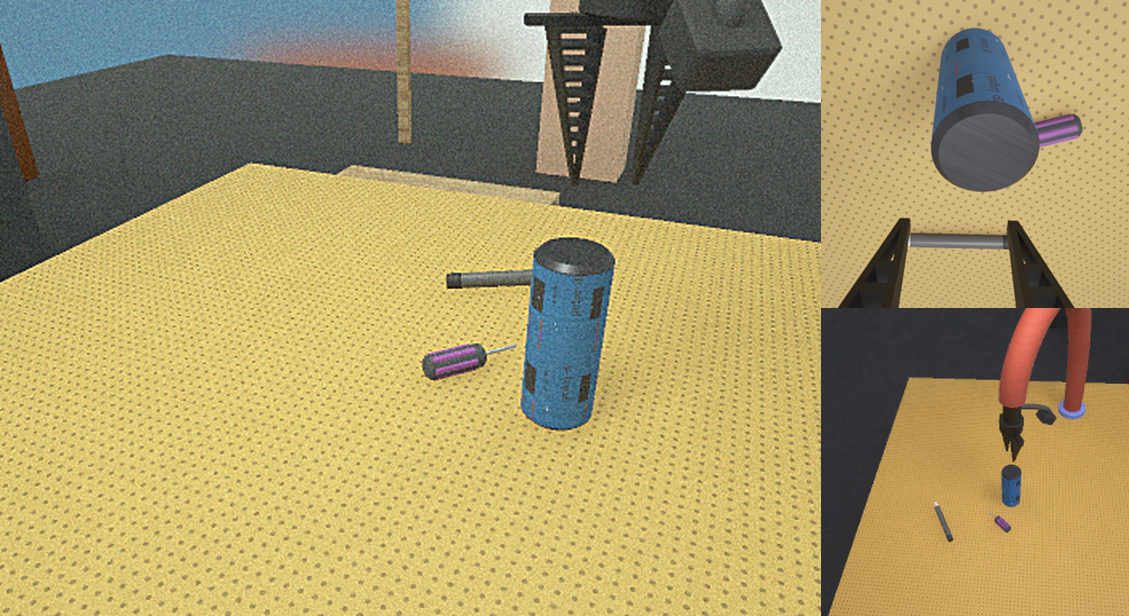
(1) the surface at [956, 2] further from lens than the surface at [1073, 193]
Write 1 for yes and 0 for no.
Solution: 0
(2) For this image, determine the depth of the marker at [958, 240].
Solution: It's 37.3 centimetres away.
(3) Estimate depth: the can at [981, 116].
Solution: 15.0 centimetres.
